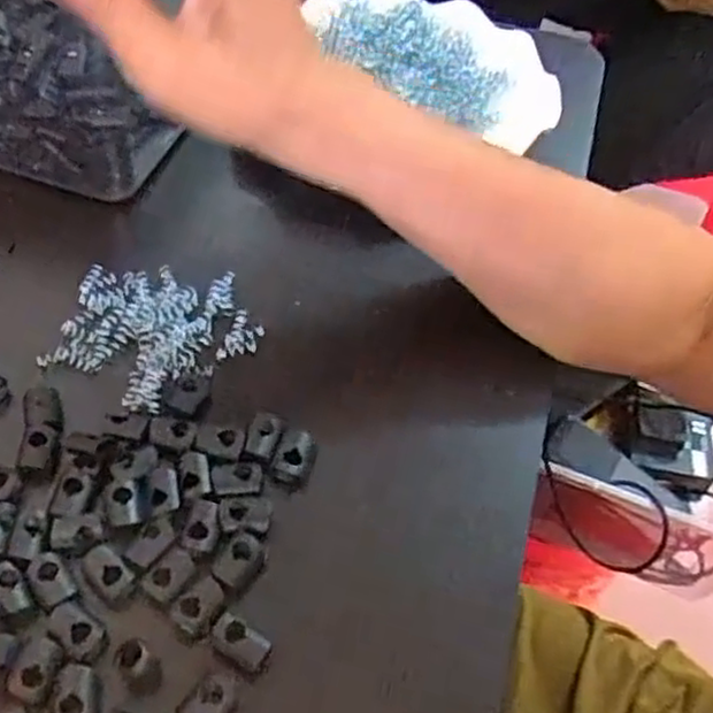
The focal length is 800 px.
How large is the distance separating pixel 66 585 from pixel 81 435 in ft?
0.209

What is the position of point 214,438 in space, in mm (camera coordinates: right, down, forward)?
(-61, 33, 333)

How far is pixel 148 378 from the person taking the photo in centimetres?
34.9

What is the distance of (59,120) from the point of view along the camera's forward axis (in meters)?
0.376

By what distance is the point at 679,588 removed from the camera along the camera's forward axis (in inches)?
29.28

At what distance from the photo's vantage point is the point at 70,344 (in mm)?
358

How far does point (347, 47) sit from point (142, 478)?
30.0cm

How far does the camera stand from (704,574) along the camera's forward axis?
2.392 ft

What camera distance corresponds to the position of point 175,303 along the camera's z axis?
1.224 feet

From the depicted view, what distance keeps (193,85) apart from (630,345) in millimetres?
224

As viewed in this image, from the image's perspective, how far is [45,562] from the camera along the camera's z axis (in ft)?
0.965

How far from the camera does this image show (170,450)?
1.072 feet

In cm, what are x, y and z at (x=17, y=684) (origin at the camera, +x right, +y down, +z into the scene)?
(-11.6, 11.1, 26.8)

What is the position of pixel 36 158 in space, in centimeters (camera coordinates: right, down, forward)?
(-17.4, -10.8, 40.3)

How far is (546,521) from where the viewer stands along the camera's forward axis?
745mm

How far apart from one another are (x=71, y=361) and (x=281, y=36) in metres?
0.176
